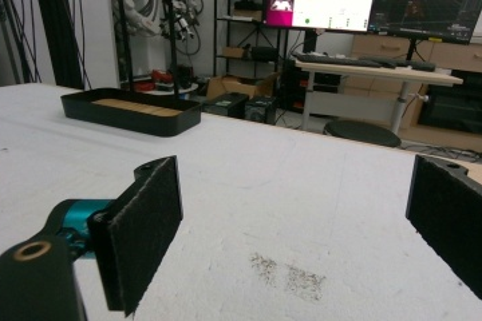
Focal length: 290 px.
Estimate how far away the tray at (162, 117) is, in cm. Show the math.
Physical size ≈ 20.3 cm
Edge pixels: (62, 101), (200, 121)
Size in the image = sqrt((200 - 62)^2 + (121 - 101)^2) = 139 px
Distance from the camera = focal length * physical size / size in the image = 290 * 20.3 / 139 = 42.4 cm
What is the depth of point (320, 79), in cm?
260.7
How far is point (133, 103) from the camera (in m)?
0.503
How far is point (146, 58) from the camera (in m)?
2.967
